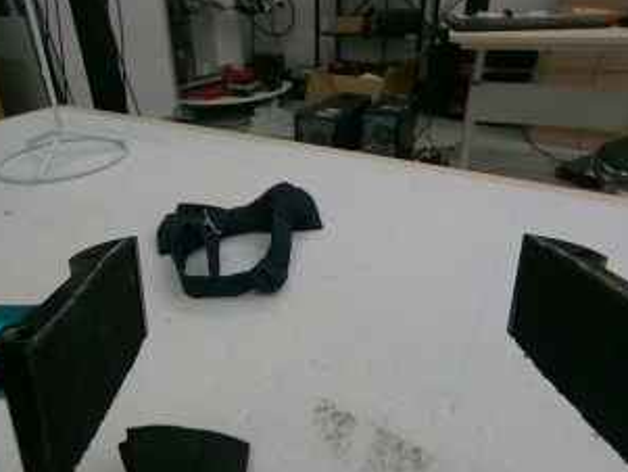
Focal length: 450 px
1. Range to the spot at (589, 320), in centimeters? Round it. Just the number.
8
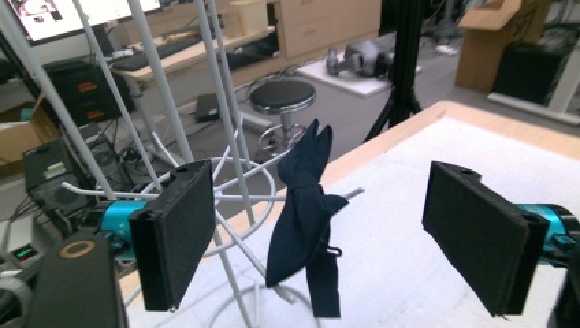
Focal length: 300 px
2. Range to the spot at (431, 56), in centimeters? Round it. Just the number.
274
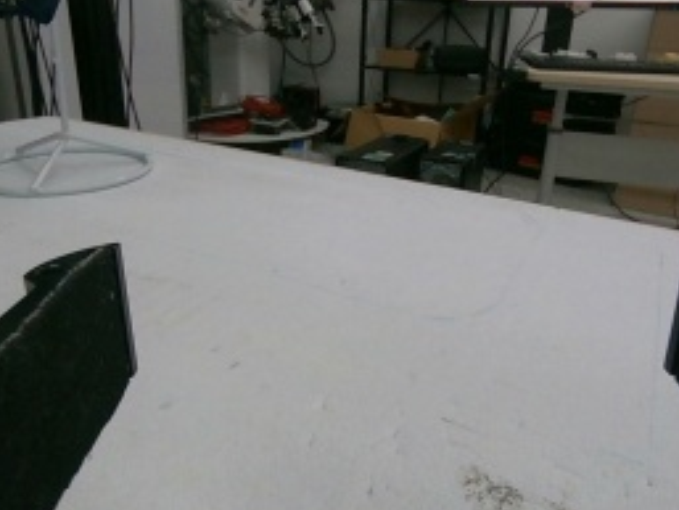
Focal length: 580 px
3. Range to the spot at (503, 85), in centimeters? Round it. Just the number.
271
